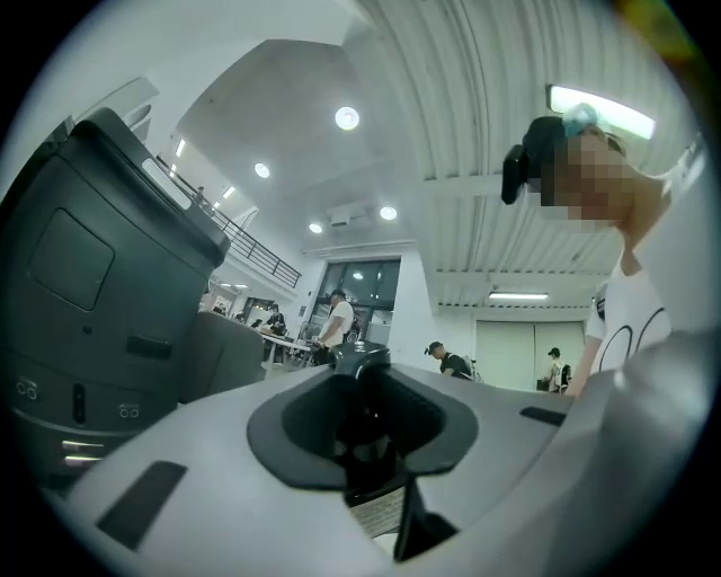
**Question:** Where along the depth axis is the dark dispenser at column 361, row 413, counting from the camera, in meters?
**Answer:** 0.09m

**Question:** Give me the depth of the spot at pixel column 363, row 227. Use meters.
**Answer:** 5.47m

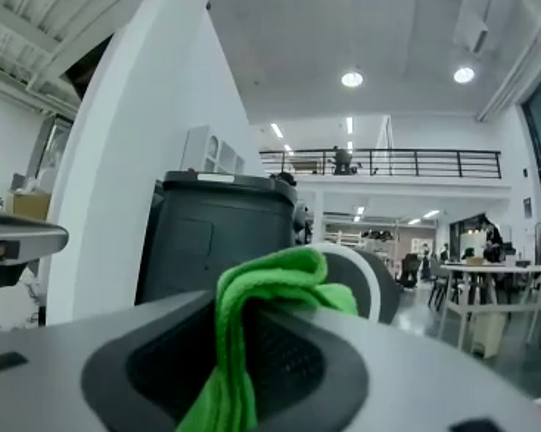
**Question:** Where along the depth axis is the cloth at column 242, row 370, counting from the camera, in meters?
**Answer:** 0.11m

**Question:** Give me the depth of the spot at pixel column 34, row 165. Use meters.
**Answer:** 1.42m

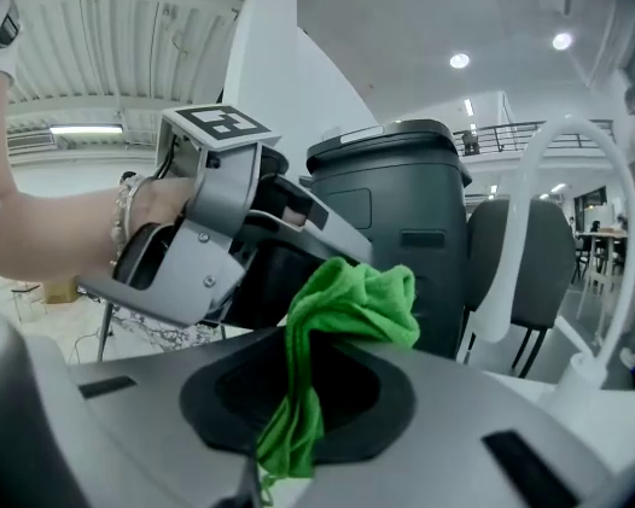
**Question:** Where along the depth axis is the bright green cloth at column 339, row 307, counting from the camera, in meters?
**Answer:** 0.10m

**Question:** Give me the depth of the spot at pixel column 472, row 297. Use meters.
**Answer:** 0.57m

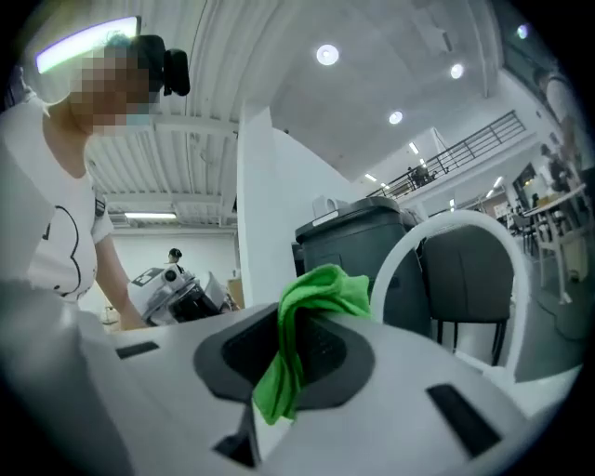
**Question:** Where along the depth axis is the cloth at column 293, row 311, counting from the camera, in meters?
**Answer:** 0.09m

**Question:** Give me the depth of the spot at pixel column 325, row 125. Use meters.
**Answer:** 3.57m

